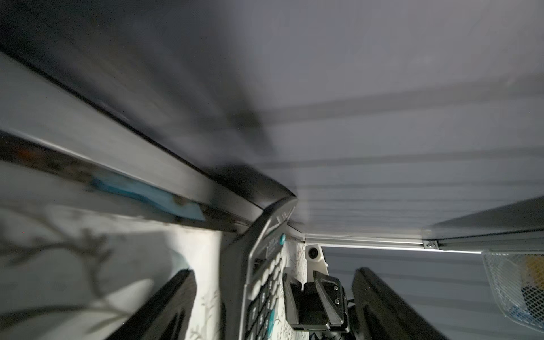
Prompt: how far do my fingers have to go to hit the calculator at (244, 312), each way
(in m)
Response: 0.018 to the left / 0.052 down / 0.013 forward

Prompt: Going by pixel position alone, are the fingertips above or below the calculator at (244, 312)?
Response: above

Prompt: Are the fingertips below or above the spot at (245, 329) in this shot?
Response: above

